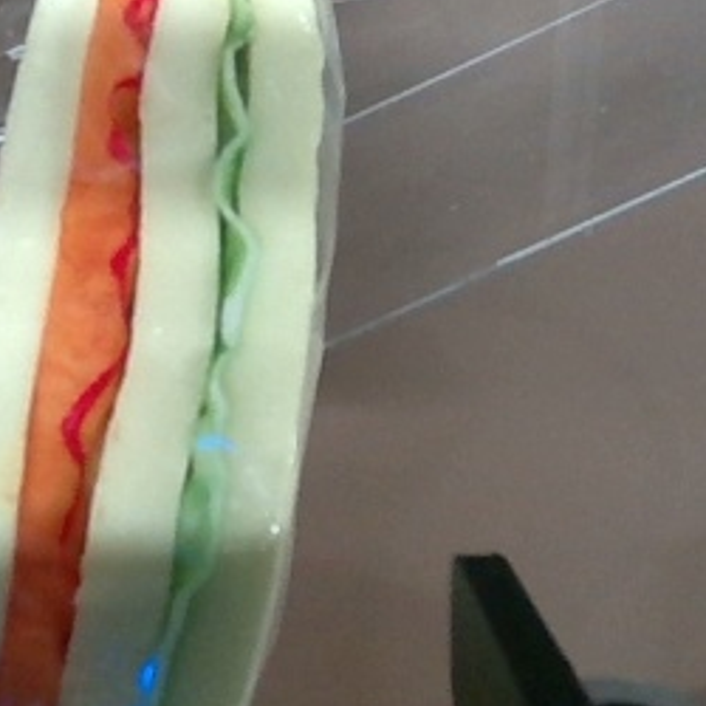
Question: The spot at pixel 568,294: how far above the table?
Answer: 0.0 centimeters.

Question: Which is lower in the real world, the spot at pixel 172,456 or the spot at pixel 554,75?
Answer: The spot at pixel 554,75.

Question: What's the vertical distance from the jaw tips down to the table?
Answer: 23.3 centimeters.

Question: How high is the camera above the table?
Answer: 36.7 centimeters.

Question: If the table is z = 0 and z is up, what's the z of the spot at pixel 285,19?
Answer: 18.4 centimeters.

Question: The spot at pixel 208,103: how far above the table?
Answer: 19.4 centimeters.

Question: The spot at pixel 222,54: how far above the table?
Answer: 18.8 centimeters.

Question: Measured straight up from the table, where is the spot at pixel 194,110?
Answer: 19.5 centimeters.

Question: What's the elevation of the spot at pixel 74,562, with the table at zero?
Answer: 23.7 centimeters.

